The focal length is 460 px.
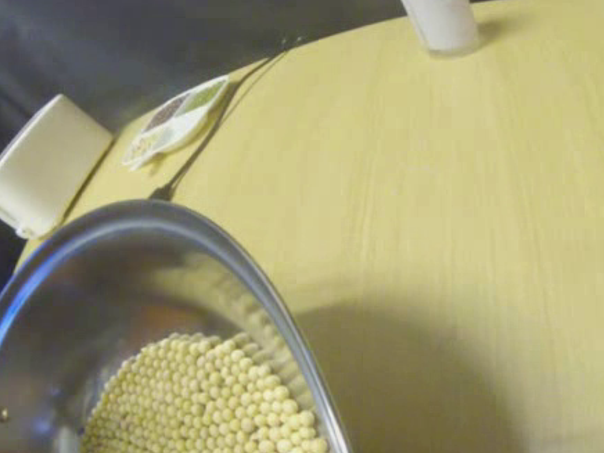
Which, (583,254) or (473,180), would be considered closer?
(583,254)

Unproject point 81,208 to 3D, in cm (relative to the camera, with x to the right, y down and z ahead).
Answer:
(-35.9, -5.4, 65.7)

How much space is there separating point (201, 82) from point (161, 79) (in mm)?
78

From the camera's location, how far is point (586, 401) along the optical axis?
0.166 meters

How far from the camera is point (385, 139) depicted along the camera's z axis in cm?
37.6

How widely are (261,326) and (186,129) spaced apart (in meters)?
0.464

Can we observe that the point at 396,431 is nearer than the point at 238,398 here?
No

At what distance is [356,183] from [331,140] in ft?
0.262

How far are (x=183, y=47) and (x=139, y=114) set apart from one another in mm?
198

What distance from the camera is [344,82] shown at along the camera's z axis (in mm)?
484

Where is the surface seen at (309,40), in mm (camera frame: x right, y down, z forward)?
(-13, -321, 633)

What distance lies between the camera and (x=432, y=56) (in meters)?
0.434

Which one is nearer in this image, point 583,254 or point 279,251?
point 583,254

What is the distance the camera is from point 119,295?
21.4 centimetres

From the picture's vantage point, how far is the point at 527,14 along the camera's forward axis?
43.3cm

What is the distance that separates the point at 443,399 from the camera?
207mm

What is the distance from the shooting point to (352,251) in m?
0.311

